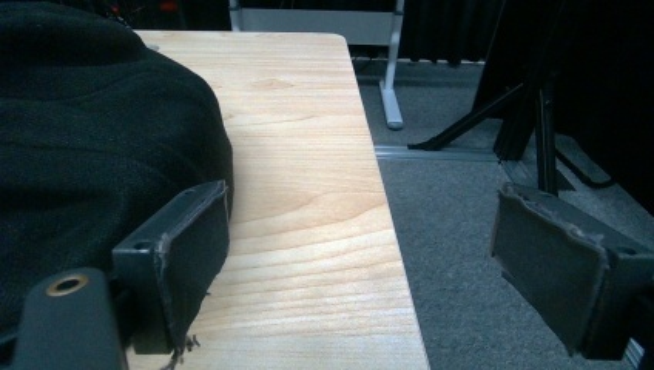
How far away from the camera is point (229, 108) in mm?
279

